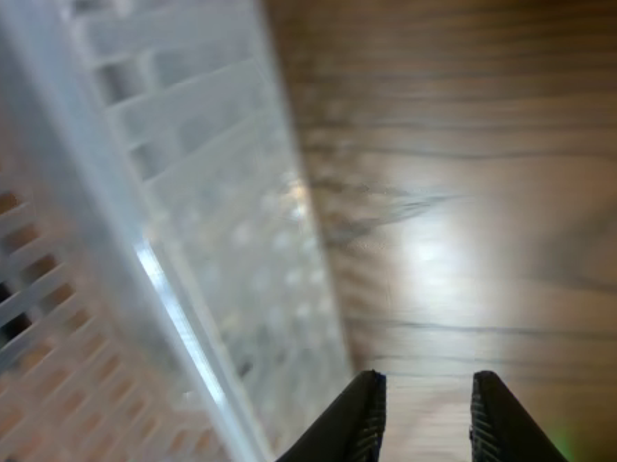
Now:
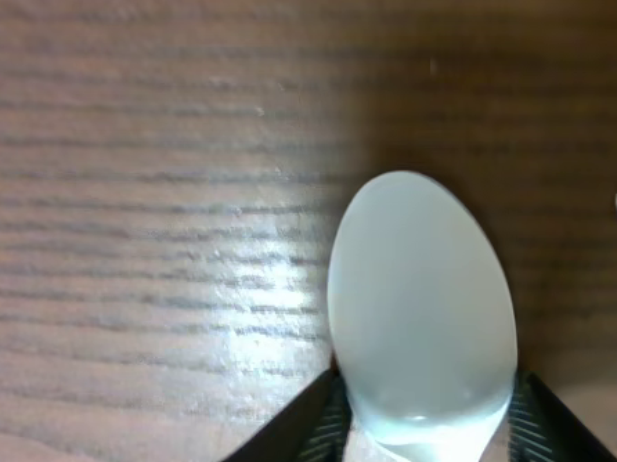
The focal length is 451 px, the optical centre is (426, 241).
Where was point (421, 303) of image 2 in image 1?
out of view
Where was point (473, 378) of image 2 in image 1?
out of view
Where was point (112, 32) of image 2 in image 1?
out of view
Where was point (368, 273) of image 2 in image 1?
out of view
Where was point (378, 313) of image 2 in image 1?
out of view
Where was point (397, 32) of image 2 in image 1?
out of view
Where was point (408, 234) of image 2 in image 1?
out of view
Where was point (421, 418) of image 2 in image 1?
out of view
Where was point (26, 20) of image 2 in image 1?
out of view
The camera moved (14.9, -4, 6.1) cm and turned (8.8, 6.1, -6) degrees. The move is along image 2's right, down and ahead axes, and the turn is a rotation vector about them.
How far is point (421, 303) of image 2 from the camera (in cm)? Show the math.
In image 1: out of view, so can't triangulate
Estimated depth ≈ 8.3 cm
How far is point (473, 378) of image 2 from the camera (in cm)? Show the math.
In image 1: out of view, so can't triangulate
Estimated depth ≈ 8.7 cm
